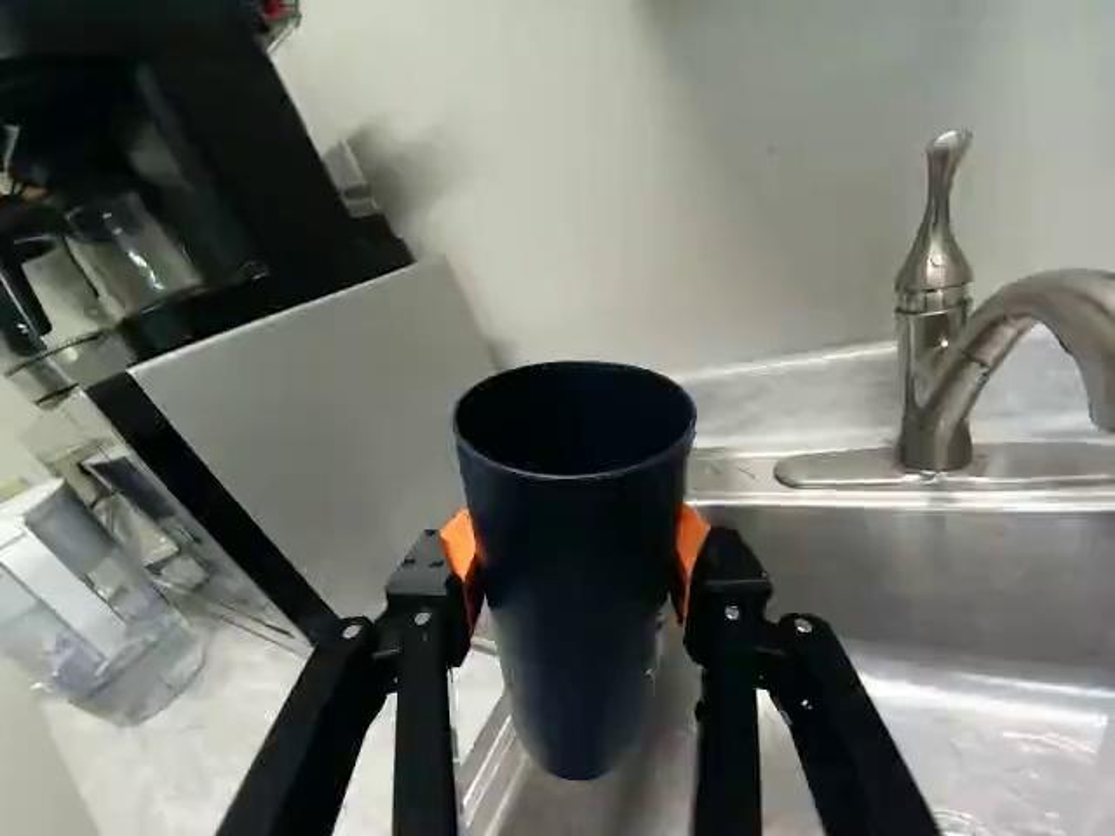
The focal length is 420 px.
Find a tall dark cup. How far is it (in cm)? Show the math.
Position in the image: (570, 448)
Endpoints: (574, 363), (574, 777)
Span in pixels = 777 - 363 = 414 px
Real span ~ 15.8 cm
Distance = focal length * real span / span in pixels = 420 * 15.8 / 414 = 16.0 cm
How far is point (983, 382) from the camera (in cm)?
28.2
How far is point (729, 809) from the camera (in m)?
0.079
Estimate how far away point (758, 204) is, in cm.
41.7
